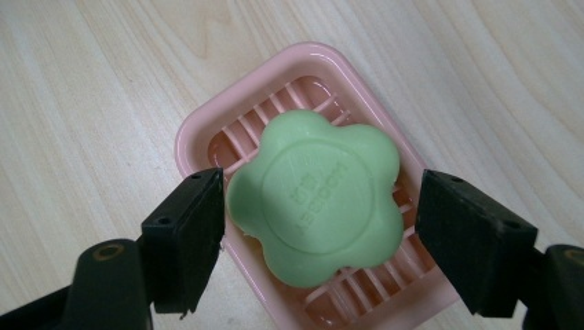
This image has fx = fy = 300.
> What depth would a depth sensor at the camera report for the pink slatted dish @ (199, 129)?
approx. 0.128 metres
> The spot at pixel (262, 162) further away than the spot at pixel (19, 217)? (yes/no)
no
> What's the z-distance of the spot at pixel (562, 208) from the camera?
approx. 0.141 metres
> Depth to the spot at pixel (409, 48), please.
approx. 0.152 metres
> Is the spot at pixel (391, 25) out past 0.1 metres from the camera? (yes/no)
yes
